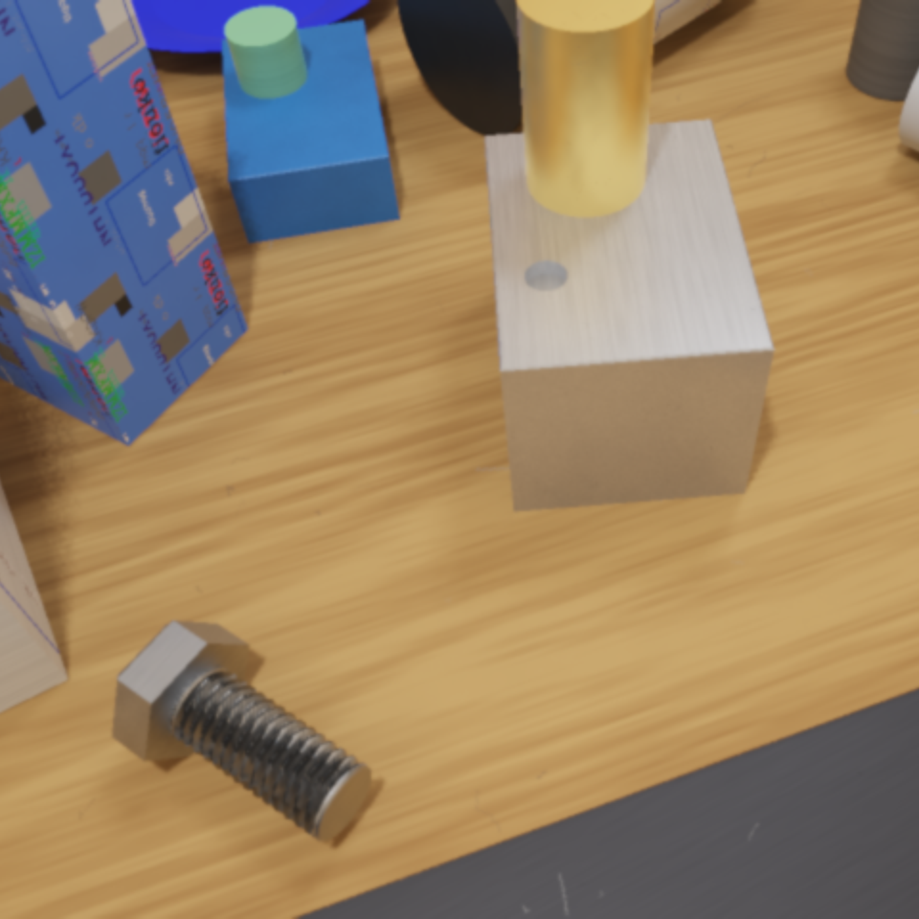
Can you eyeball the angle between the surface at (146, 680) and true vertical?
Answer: ~90 deg
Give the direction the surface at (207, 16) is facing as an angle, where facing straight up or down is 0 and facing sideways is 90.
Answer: ~0 deg
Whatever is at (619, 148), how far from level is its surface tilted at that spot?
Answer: ~90 deg
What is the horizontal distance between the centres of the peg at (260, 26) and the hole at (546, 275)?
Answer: ~17.3 cm
